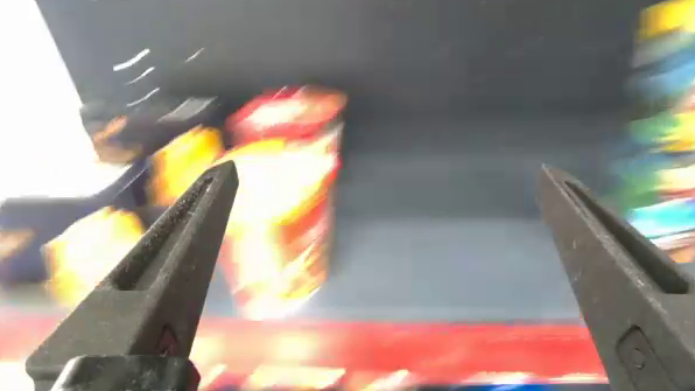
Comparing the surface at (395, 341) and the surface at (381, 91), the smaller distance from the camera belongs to the surface at (395, 341).
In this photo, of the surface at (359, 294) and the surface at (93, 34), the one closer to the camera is the surface at (359, 294).
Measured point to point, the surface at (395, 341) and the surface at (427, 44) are 14 inches apart.
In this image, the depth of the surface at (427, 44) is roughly 18 inches.
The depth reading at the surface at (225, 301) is 12 inches.
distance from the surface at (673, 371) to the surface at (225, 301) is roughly 12 inches
